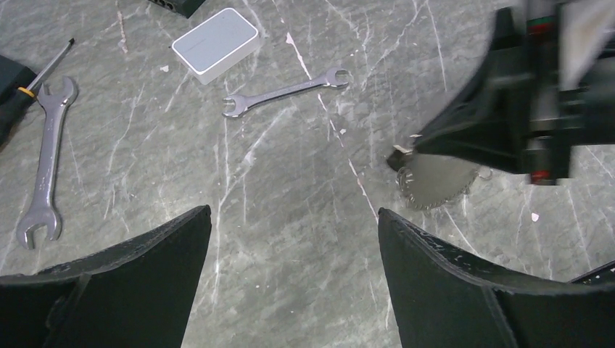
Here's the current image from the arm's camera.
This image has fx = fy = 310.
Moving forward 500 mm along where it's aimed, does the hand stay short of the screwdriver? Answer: no
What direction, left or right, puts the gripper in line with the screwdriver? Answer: left
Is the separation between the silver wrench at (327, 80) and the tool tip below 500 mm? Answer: yes
